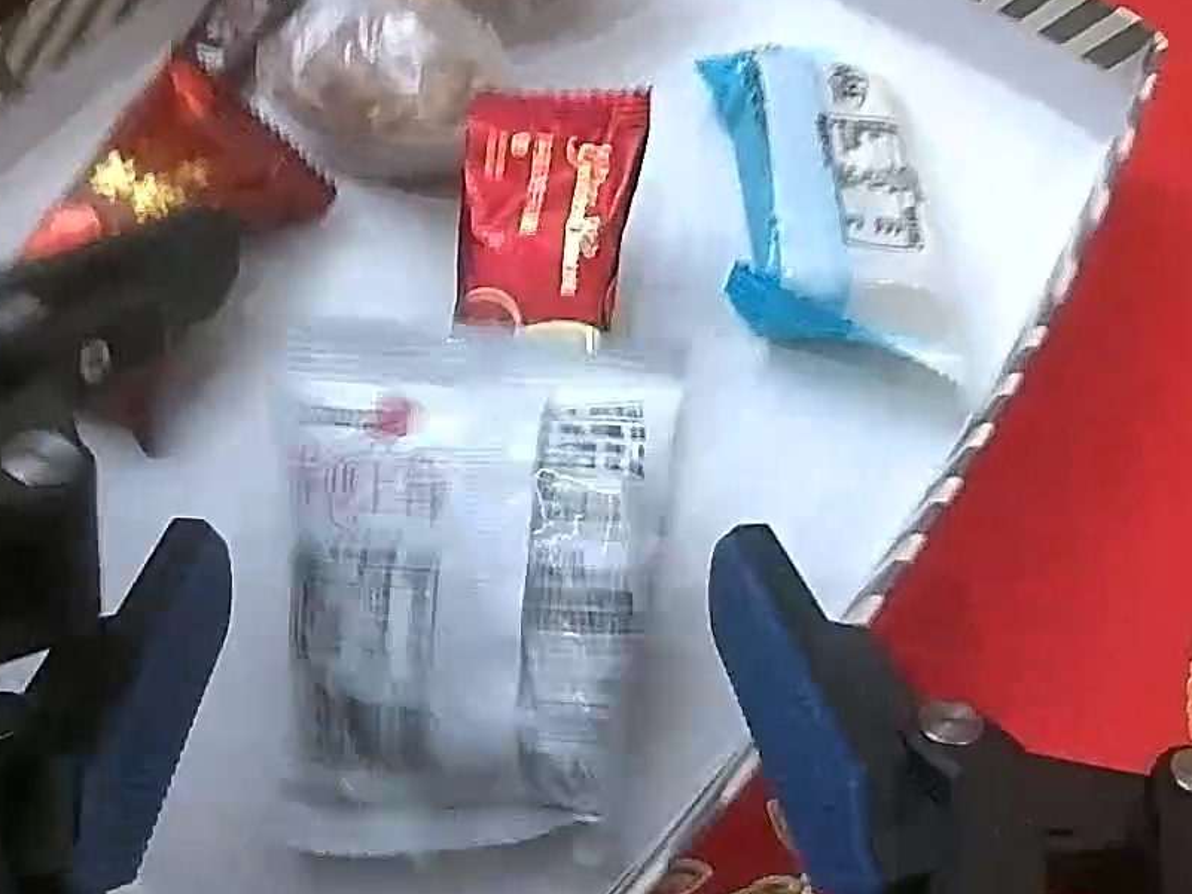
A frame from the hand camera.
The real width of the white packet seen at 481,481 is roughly 2.1 in.
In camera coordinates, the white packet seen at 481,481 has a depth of 5.2 in.
